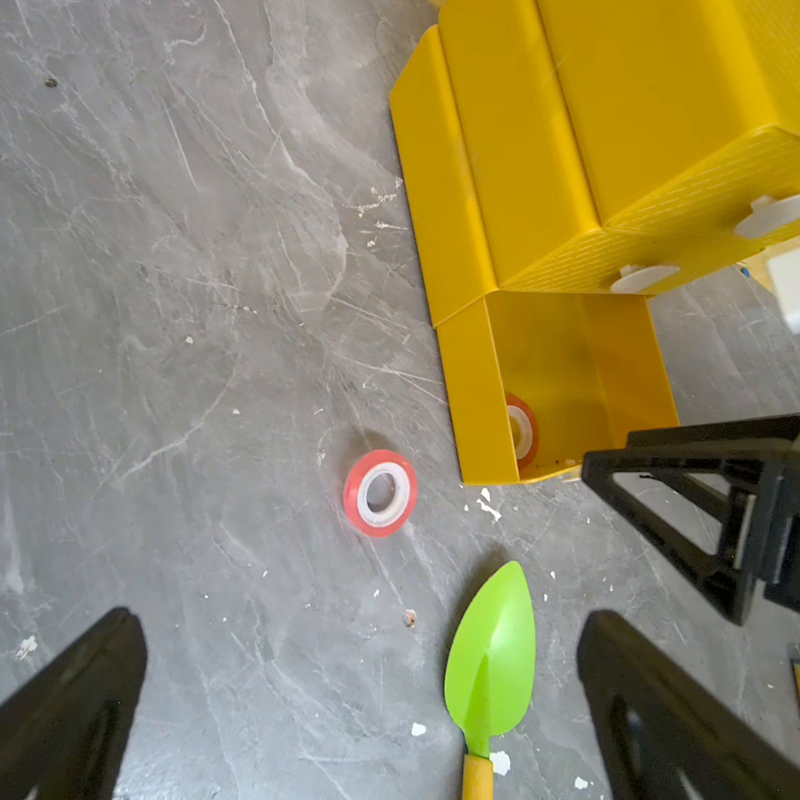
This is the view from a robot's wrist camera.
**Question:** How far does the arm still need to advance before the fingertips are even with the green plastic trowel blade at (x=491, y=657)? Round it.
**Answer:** 14cm

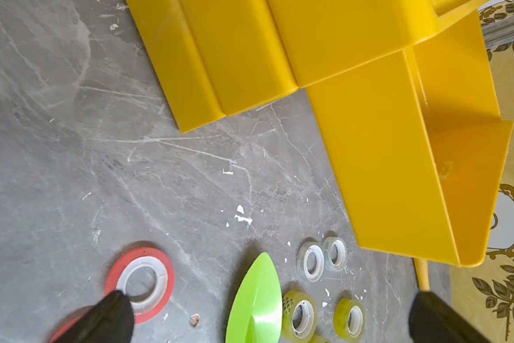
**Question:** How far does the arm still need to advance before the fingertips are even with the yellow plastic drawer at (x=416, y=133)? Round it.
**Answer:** 6cm

